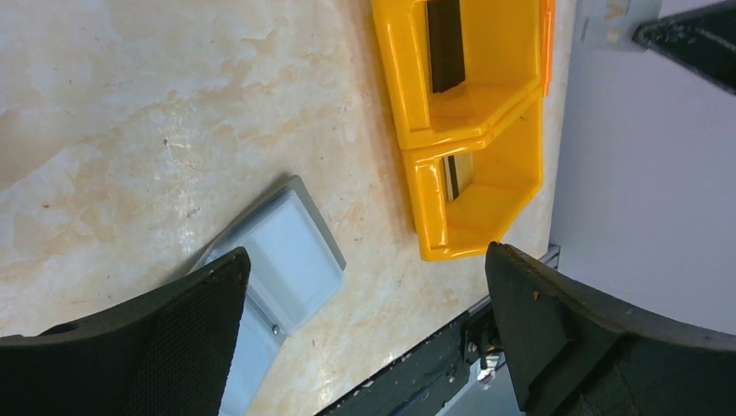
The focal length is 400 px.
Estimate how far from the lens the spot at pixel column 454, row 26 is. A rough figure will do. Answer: 16 inches.
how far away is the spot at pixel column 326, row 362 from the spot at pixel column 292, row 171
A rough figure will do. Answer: Roughly 7 inches in a straight line.
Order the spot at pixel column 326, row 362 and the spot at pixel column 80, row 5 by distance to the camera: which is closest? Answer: The spot at pixel column 80, row 5 is nearer the lens.
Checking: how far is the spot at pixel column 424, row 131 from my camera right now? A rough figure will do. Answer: Somewhere near 13 inches.
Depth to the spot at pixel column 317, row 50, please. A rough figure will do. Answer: That's 11 inches.
